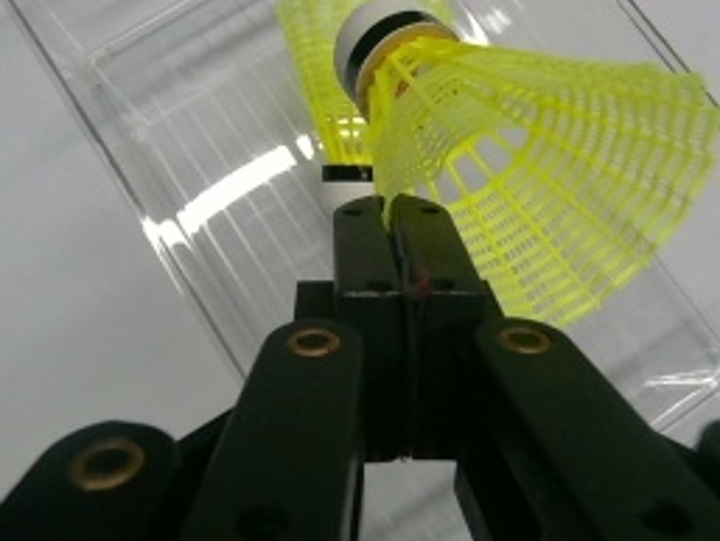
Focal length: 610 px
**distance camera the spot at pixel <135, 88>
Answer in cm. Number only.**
25.7

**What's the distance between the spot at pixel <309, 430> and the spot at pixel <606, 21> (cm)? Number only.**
26.2

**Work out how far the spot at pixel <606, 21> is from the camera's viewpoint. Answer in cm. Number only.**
26.5

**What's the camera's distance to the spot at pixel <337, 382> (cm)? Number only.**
7.2

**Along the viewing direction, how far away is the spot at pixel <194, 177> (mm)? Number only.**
249

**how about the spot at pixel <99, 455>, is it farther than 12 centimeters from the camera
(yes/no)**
no

